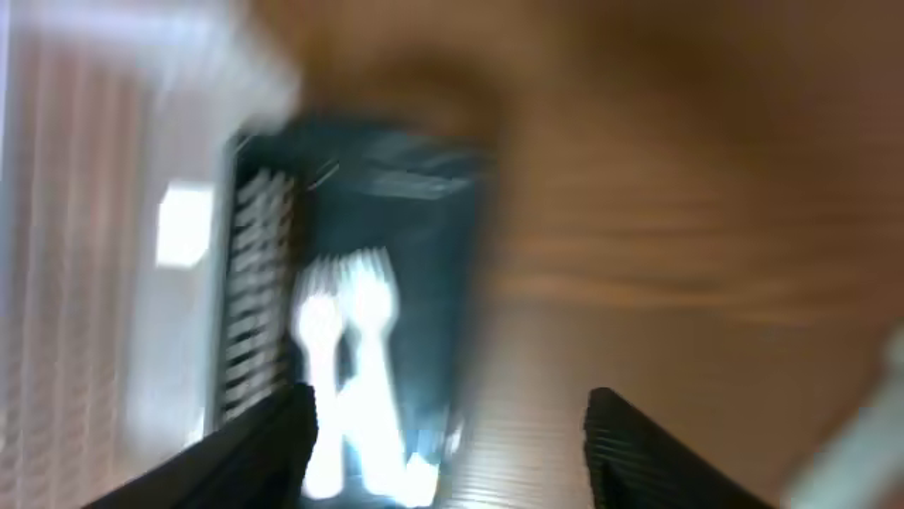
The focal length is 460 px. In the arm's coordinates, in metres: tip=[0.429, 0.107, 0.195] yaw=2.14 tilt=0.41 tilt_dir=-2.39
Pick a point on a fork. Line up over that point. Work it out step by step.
Fork: at (318, 323)
Where the gripper would land: (474, 297)
Error right in the picture ≈ -0.097 m
Error up in the picture ≈ -0.015 m
Picture right, in the arm's axes = (cos(yaw), sin(yaw)) = (cos(2.14), sin(2.14)) = (-0.539, 0.842)
Picture up, in the arm's axes = (-sin(yaw), cos(yaw)) = (-0.842, -0.539)
Move = error right * picture right + error up * picture up = -0.097 * (-0.539, 0.842) + (-0.015) * (-0.842, -0.539) = (0.065, -0.074) m
New position = tip + move = (0.429, 0.107) + (0.065, -0.074) = (0.494, 0.033) m
Distance to move = sqrt(0.065^2 + (-0.074)^2) = 0.098 m
Lined up to begin with (within 0.02 m)? 0.098 >= 0.02, so no
